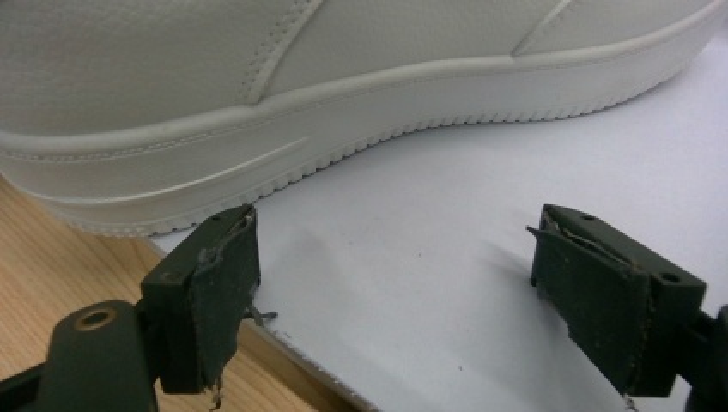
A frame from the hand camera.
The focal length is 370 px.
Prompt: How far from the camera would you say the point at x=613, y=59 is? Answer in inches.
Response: ~5.0 inches.

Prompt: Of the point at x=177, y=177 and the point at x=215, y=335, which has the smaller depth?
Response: The point at x=215, y=335.

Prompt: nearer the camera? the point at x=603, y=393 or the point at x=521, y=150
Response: The point at x=603, y=393.

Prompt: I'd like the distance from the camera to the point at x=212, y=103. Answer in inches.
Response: ~3.5 inches.

